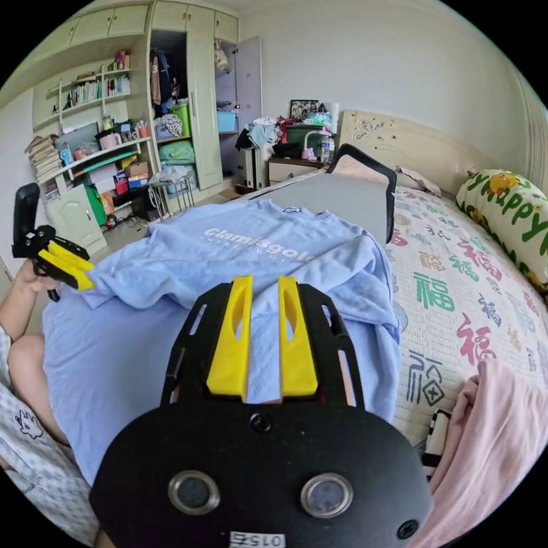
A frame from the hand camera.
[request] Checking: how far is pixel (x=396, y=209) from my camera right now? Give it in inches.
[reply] 28.9
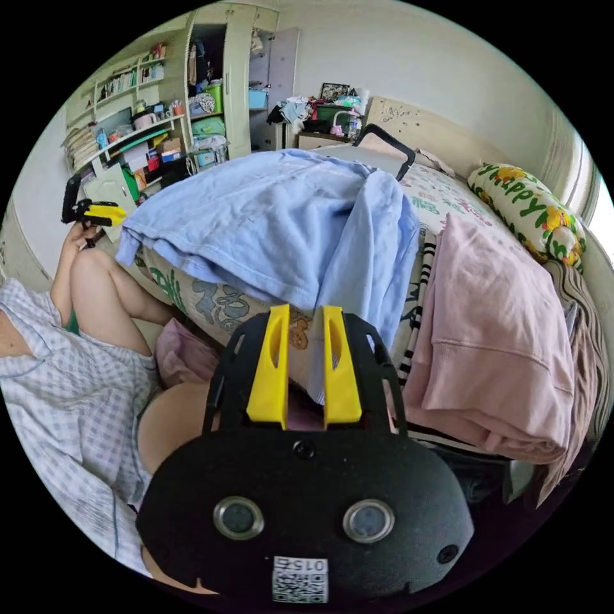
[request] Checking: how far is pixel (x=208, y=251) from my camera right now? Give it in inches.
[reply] 9.9
